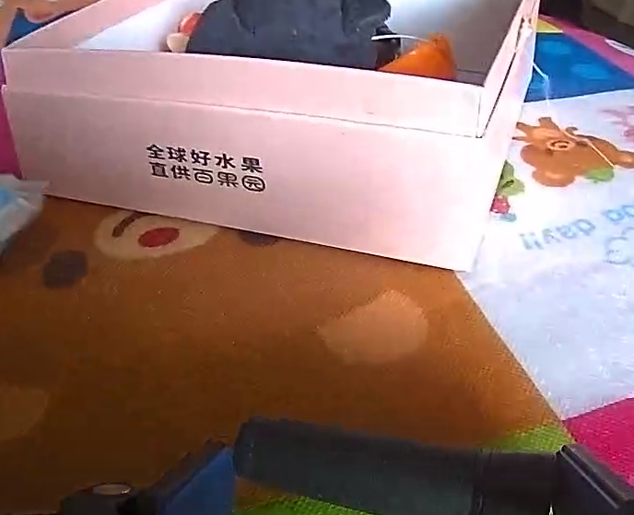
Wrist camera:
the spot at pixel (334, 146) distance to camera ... 8.3 in
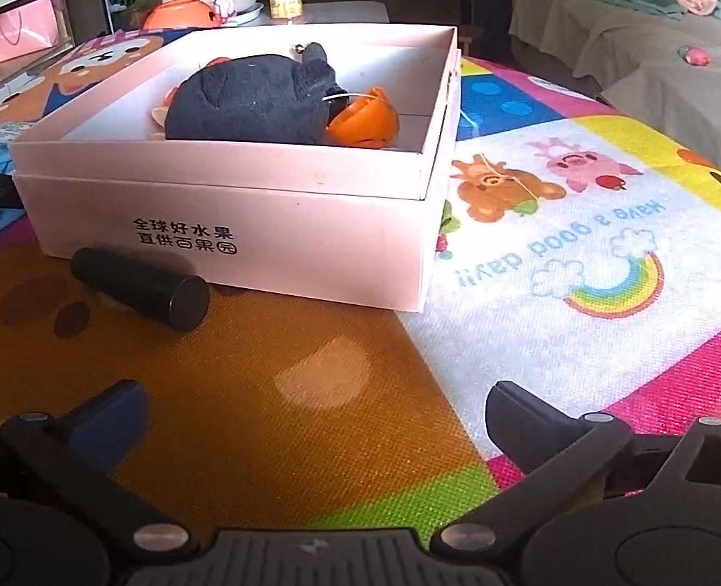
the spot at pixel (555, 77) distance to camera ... 51.8 in
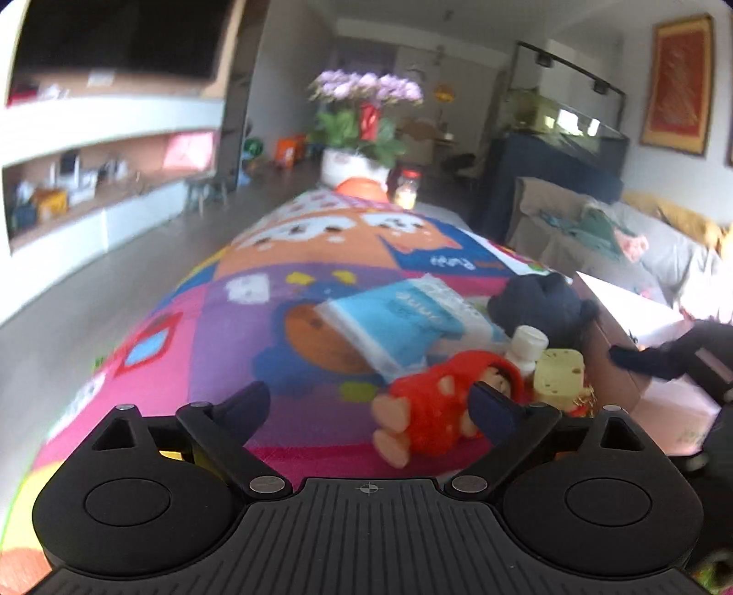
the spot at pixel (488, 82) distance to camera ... 161.6 in
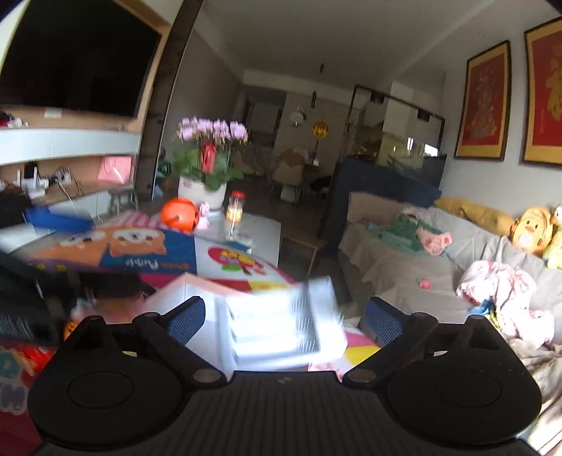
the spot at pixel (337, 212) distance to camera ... 83.6 in
